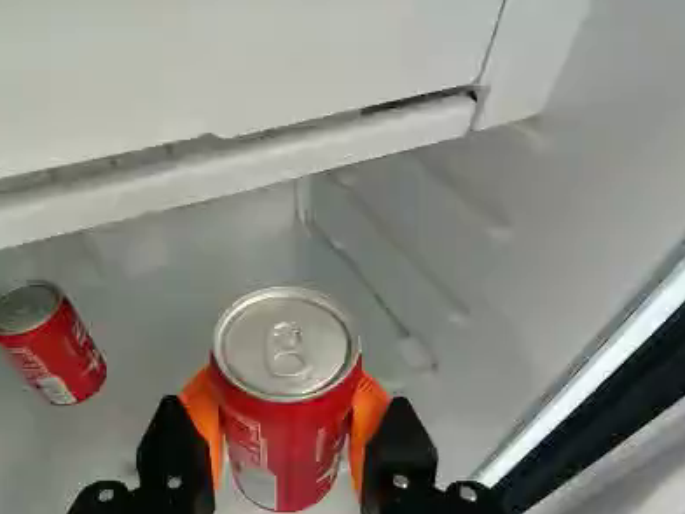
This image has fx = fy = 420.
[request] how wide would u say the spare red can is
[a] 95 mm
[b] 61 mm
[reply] [b] 61 mm
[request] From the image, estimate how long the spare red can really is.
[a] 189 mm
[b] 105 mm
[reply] [b] 105 mm
